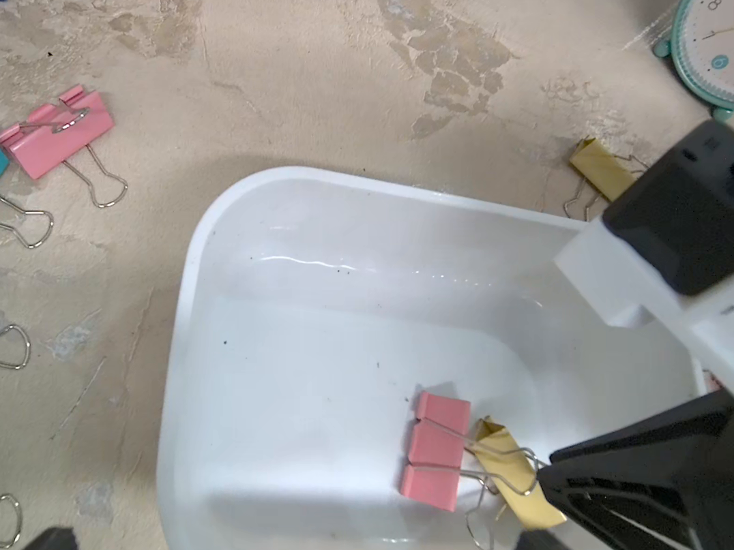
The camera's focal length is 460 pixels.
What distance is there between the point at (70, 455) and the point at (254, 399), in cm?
8.3 centimeters.
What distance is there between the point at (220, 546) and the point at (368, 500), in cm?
7.2 centimeters.
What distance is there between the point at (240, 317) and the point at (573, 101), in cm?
29.2 centimeters.
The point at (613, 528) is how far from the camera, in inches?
7.4 inches.
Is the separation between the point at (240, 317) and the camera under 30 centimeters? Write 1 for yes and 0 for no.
1
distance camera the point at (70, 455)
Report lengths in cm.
18.1 centimeters.
